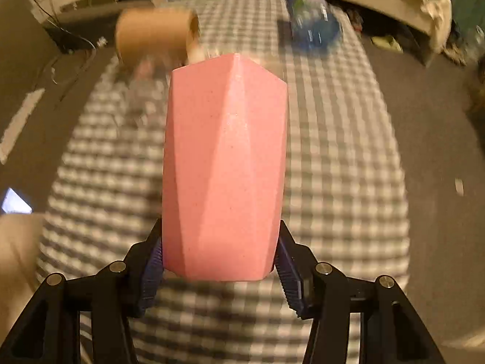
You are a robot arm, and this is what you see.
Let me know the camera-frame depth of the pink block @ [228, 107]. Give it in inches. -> 3.5in
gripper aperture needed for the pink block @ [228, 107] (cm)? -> 5.3cm
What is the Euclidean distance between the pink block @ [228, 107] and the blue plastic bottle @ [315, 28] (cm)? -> 24.6cm
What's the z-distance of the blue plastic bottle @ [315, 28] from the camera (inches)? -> 9.3in
